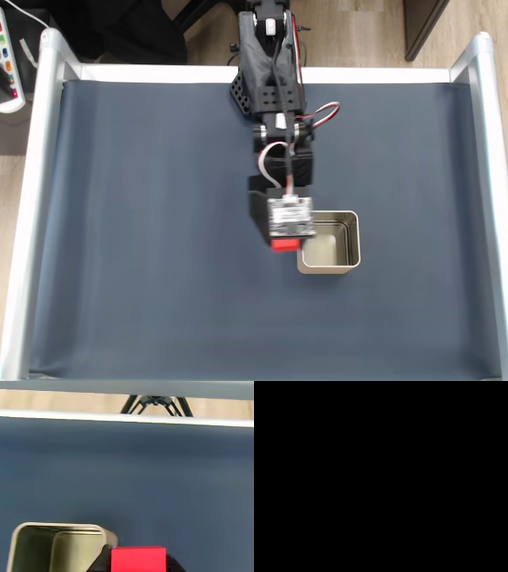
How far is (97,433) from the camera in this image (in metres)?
0.327

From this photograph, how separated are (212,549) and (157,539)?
0.226 feet

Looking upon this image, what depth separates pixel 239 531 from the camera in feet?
0.878

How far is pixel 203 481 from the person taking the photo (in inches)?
11.54

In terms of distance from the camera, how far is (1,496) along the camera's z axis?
304mm

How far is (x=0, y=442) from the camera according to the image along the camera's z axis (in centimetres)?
33.1

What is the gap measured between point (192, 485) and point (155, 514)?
63mm

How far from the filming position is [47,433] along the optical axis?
331mm

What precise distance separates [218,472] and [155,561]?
21.5cm

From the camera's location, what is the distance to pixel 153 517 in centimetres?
28.0

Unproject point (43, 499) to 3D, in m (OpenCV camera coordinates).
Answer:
(-0.107, 0.031, 0.299)

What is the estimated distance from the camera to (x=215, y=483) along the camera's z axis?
291mm

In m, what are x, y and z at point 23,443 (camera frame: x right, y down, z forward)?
(-0.141, -0.044, 0.328)

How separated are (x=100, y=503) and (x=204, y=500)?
0.449 feet

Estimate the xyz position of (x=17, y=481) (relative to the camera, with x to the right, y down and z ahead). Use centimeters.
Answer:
(-14.4, 0.8, 30.9)

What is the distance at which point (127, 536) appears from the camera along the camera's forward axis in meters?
0.276

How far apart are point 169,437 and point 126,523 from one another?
135mm

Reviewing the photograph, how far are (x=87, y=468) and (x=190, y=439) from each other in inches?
5.87
